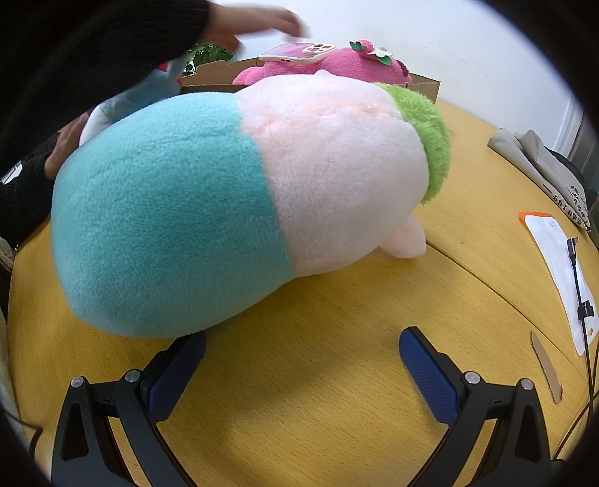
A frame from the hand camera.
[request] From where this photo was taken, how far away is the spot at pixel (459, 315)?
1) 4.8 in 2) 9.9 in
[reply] 1) 4.8 in
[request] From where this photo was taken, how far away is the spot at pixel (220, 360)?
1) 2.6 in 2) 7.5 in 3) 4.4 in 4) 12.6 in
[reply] 3) 4.4 in
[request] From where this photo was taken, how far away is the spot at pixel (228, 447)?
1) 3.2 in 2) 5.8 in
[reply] 1) 3.2 in
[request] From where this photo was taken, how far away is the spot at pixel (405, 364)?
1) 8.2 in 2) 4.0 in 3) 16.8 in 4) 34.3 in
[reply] 2) 4.0 in
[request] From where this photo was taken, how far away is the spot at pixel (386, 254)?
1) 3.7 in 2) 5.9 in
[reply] 2) 5.9 in
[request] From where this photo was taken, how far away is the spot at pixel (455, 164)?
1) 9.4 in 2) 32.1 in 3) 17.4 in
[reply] 1) 9.4 in
